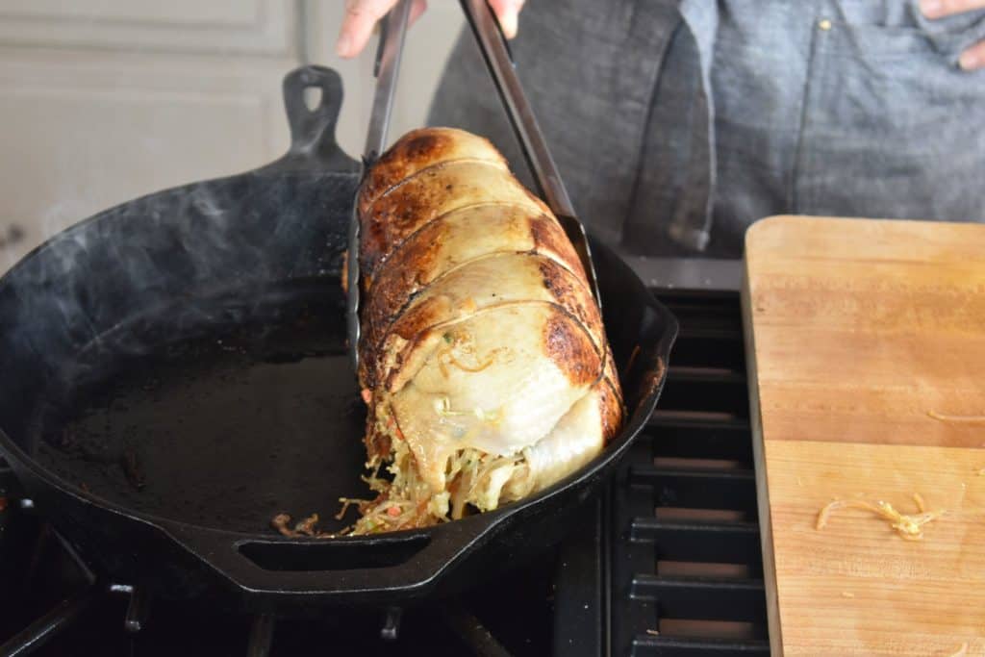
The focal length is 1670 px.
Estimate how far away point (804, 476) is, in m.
0.836
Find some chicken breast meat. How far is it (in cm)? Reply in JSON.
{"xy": [473, 338], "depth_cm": 80.5}
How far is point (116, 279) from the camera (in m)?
1.028
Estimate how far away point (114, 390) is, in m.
0.953
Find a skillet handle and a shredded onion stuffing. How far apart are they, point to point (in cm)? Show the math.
Skillet handle: at (333, 564), depth ~ 74.2 cm
Shredded onion stuffing: at (889, 515), depth ~ 81.3 cm
Offset in the image plane ~ 26.3 cm
Depth offset = 81.3 - 74.2 = 7.1 cm
Straight-line distance = sqrt(offset in the image plane**2 + depth offset**2) = sqrt(26.3**2 + 7.1**2) = 27.2 cm
